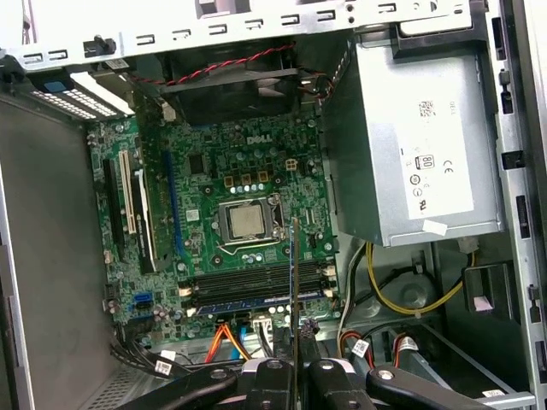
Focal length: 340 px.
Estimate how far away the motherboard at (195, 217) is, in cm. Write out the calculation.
Real size ≈ 24.1 cm
Endpoints: (101, 227), (327, 205)
Apparent size = √((327 − 101)² + (227 − 205)²) = 227 px
Depth = focal length × real size ÷ apparent size = 340 × 24.1 ÷ 227 = 36.1 cm
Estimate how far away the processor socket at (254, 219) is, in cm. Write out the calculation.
Real size ≈ 6.5 cm
Endpoints: (220, 224), (282, 216)
Apparent size = √((282 − 220)² + (224 − 216)²) = 63 px
Depth = focal length × real size ÷ apparent size = 340 × 6.5 ÷ 63 = 35.1 cm
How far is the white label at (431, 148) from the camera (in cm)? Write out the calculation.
Real size ≈ 7.5 cm
Endpoints: (424, 100), (441, 214)
Apparent size = √((441 − 424)² + (214 − 100)²) = 115 px
Depth = focal length × real size ÷ apparent size = 340 × 7.5 ÷ 115 = 22.2 cm
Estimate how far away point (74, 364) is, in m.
0.291
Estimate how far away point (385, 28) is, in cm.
21.1
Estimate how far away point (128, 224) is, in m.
0.349
